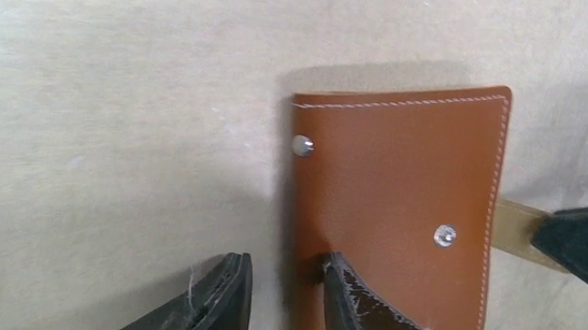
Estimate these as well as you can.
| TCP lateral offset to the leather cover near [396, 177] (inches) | right 1.4 |
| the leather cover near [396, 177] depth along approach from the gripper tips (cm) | 2.4 |
